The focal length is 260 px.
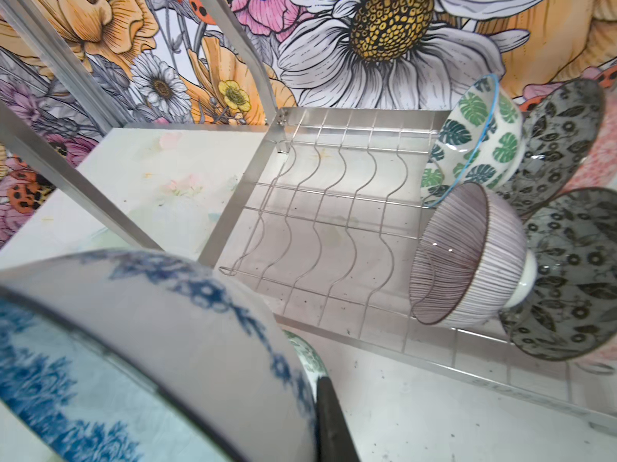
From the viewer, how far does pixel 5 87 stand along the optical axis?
18.83 inches

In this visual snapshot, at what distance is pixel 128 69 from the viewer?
0.536m

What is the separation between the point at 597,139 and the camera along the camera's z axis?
192mm

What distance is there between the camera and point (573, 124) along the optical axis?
0.261 meters

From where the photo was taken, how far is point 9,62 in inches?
18.95

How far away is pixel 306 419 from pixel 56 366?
0.319 ft

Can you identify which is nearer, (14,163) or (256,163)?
(256,163)

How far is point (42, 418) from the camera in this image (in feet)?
0.308

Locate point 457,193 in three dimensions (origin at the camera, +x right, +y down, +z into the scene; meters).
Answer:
(0.130, -0.030, 0.230)

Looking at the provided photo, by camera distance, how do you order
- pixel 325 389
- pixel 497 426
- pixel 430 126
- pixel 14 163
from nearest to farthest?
1. pixel 325 389
2. pixel 497 426
3. pixel 430 126
4. pixel 14 163

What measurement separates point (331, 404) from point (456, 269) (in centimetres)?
21.6

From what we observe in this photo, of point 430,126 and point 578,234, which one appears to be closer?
point 578,234

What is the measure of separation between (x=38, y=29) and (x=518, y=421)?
89.3cm

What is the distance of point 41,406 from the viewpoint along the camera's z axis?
9.3 centimetres

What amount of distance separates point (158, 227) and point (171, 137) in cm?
22.7

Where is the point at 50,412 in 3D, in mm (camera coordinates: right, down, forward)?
(-99, 66, 95)

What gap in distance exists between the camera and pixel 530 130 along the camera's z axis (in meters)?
0.285
